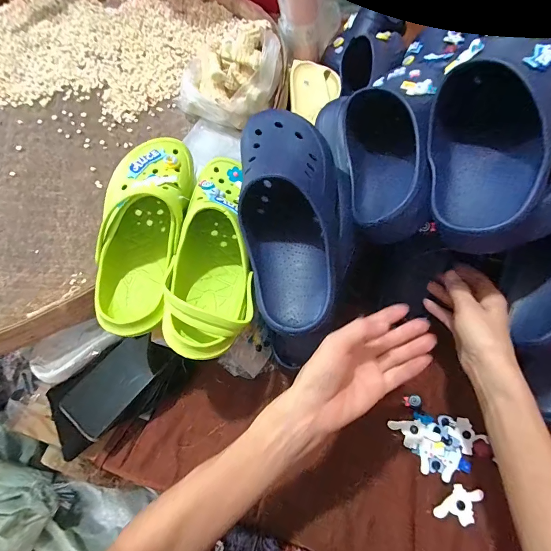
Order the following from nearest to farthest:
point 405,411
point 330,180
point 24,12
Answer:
point 330,180 → point 405,411 → point 24,12

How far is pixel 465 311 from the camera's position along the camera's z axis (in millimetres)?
363

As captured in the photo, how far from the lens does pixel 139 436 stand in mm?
501

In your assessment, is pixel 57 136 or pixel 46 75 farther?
pixel 46 75

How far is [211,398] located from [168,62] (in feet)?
2.730

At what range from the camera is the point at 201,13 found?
1.006 meters

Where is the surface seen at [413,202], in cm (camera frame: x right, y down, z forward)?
(14.6, -7.7, 36.7)

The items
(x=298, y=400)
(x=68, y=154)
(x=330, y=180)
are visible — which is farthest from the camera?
(x=68, y=154)

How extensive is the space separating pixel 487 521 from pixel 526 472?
179 mm

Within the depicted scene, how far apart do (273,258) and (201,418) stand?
271mm

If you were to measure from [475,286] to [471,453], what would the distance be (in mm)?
221

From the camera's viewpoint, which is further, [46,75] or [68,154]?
[46,75]

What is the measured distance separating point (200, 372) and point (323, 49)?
2.710ft

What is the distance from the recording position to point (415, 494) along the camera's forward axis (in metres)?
0.440

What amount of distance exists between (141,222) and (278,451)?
359 mm

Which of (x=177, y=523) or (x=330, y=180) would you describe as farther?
(x=330, y=180)

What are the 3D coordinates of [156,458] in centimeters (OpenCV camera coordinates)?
(-16.7, 25.6, 48.5)

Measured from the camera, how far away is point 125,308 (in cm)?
43.9

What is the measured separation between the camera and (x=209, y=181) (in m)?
0.484

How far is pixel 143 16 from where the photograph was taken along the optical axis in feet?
3.238

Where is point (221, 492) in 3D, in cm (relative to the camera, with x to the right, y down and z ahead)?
(-4.8, 19.1, 30.5)

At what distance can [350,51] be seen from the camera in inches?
26.96

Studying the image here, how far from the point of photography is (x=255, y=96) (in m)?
0.666
